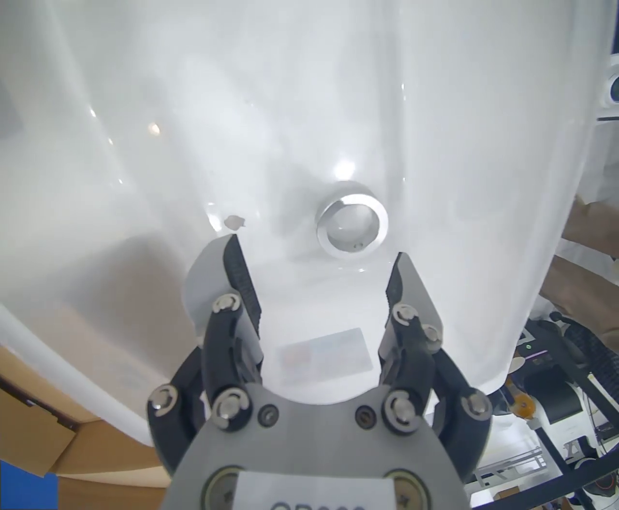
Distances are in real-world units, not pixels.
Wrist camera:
straight-line distance the point at 255,48 to the point at 108,399: 18.4 cm
straight-line distance the point at 404,323 to the point at 136,370: 13.7 cm
straight-line distance the point at 415,261 to the point at 67,113: 24.9 cm
front-most of the point at 255,48, the point at 270,289: the point at 255,48
